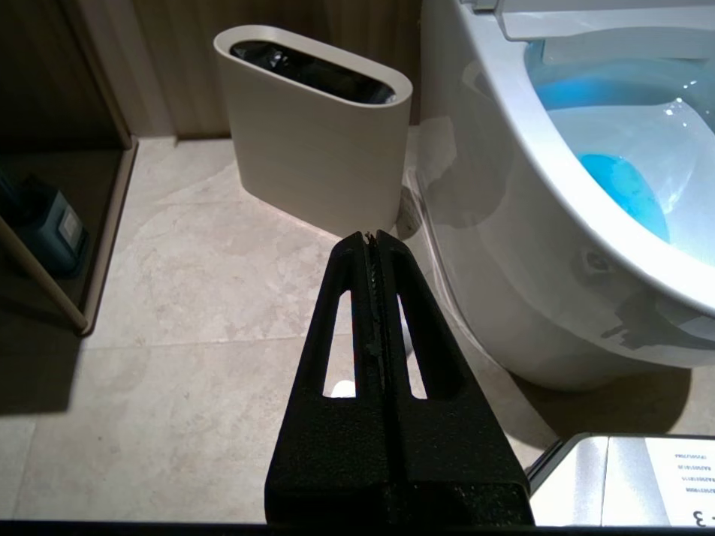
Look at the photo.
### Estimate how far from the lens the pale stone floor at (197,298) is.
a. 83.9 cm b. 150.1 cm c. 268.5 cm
a

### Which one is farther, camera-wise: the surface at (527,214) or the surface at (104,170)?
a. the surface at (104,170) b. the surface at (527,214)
a

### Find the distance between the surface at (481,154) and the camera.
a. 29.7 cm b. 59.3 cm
b

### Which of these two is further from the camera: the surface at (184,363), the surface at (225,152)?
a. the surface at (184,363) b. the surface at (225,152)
b

